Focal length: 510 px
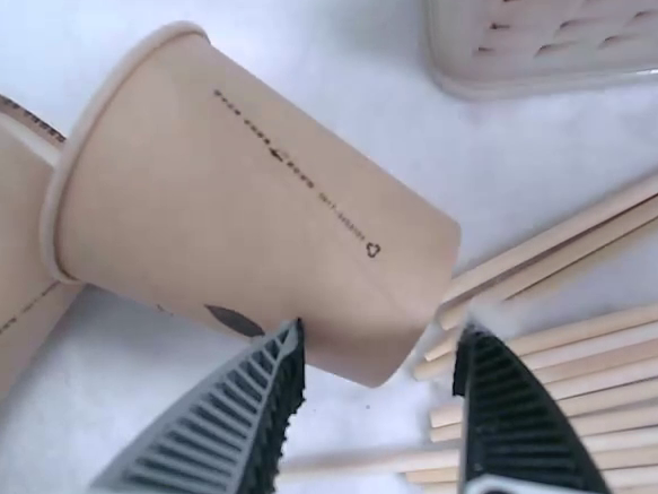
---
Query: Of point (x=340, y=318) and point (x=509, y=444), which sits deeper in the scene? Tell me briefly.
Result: Point (x=340, y=318) is further away.
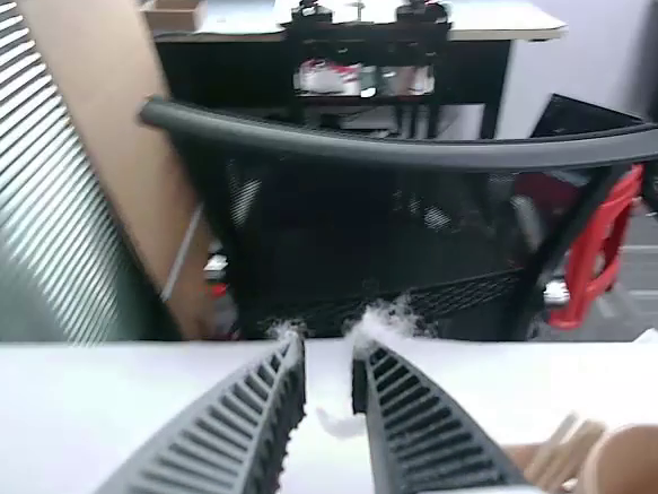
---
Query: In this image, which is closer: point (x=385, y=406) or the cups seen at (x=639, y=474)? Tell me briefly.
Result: Point (x=385, y=406) is nearer.
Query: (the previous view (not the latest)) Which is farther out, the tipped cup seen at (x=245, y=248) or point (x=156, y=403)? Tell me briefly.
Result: My answer is point (x=156, y=403).
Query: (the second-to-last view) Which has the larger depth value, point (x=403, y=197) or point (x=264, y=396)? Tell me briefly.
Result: Probably point (x=403, y=197).
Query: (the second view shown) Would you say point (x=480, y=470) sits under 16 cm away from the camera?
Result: Yes
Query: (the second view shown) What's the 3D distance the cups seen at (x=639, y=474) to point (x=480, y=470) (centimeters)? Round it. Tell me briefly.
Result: Roughly 21 cm in a straight line.
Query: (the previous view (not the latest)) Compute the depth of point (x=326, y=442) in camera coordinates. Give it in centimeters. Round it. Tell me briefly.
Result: Estimated at 18 cm.
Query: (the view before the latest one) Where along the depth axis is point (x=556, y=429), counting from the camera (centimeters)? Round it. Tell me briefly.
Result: It's 9 cm away.
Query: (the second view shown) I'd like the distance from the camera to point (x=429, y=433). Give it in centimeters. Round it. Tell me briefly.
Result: 9 cm or so.
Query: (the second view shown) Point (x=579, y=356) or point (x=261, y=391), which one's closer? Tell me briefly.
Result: Point (x=261, y=391) is in front.
